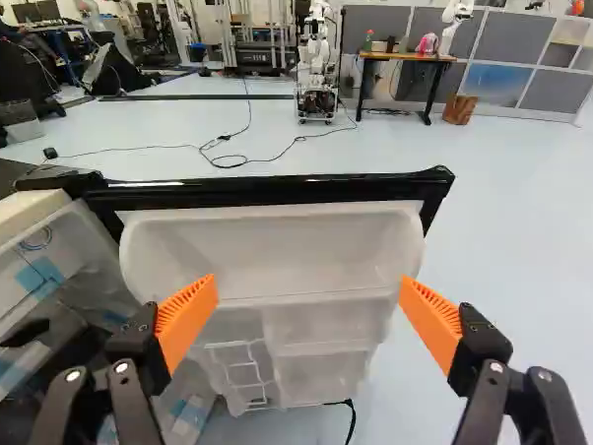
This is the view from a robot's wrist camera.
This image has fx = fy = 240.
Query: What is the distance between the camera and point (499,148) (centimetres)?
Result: It's about 236.2 centimetres away.
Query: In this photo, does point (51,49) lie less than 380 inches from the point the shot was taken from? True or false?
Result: true
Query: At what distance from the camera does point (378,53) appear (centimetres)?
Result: Point (378,53) sits about 262.8 centimetres away.
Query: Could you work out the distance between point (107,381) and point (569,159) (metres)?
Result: I get 3.579 metres.
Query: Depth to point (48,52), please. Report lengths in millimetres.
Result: About 4280 millimetres from the camera.
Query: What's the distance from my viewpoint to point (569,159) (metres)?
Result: Roughly 2.160 metres from the viewpoint.
